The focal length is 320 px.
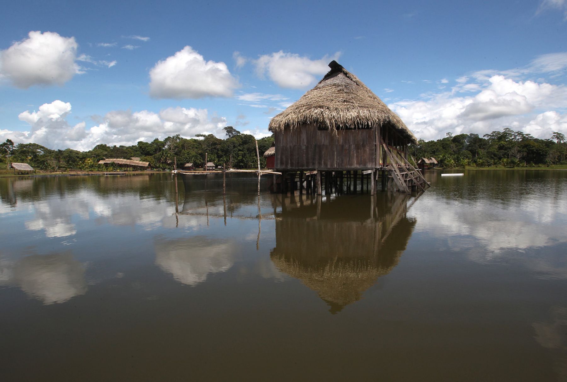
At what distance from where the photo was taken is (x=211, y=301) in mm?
4410

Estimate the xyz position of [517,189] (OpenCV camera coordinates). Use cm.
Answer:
(1359, -10, 1873)

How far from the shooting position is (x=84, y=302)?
4473mm

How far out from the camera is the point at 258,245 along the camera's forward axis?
23.7 ft

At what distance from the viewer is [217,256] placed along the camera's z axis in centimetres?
634

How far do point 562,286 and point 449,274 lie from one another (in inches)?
58.2

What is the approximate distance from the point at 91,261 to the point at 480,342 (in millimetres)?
6370

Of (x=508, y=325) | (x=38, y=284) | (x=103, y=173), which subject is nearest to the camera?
(x=508, y=325)

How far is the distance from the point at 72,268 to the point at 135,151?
74.0m

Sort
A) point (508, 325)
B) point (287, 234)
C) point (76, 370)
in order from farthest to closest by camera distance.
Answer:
point (287, 234), point (508, 325), point (76, 370)

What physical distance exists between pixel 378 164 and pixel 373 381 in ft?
41.8

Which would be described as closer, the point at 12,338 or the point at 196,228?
the point at 12,338

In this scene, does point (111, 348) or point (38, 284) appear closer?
point (111, 348)

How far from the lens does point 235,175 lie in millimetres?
45938

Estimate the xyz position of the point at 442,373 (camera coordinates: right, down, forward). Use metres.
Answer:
(1.43, 1.65, 2.91)

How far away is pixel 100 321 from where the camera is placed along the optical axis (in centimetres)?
395

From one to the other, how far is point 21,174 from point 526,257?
2253 inches

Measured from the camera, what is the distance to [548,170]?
44.6m

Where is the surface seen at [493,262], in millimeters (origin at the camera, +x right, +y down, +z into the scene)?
(3750, 1282, 5777)

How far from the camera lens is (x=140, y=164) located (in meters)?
58.1

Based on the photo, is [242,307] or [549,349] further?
[242,307]

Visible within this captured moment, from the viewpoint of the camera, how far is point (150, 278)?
5.25m

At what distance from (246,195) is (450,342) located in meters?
14.9
